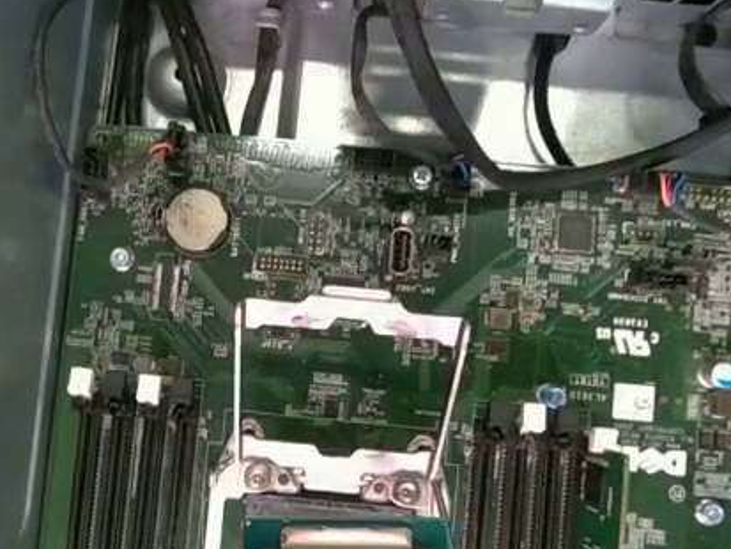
[request] What's the depth of the point at (416, 533) in this frame in cm?
[reply] around 15.5 centimeters
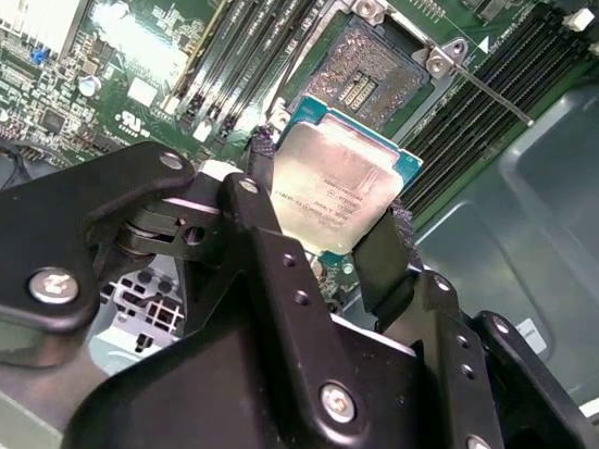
[request] What's the depth of the point at (540, 210) in this frame in cm?
[reply] around 21.0 centimeters
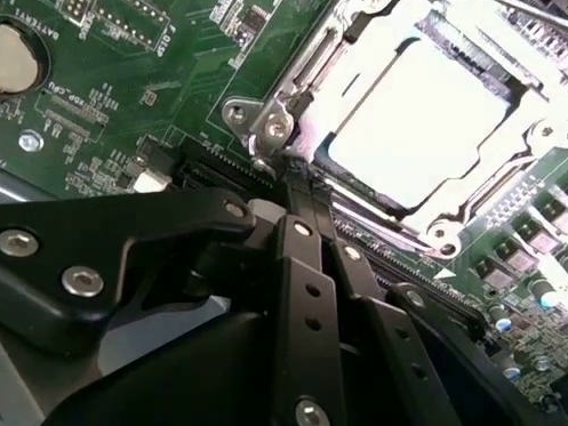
[request] What's the depth of the point at (302, 412) in this frame in cm?
[reply] around 6.2 centimeters
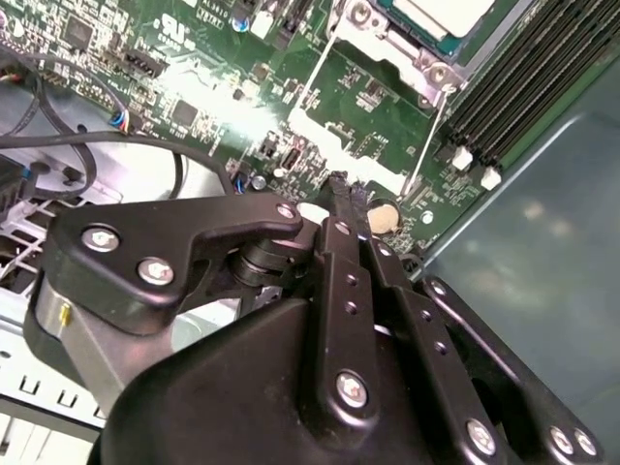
[request] What's the depth of the point at (518, 305) in this frame in cm?
[reply] around 16.6 centimeters
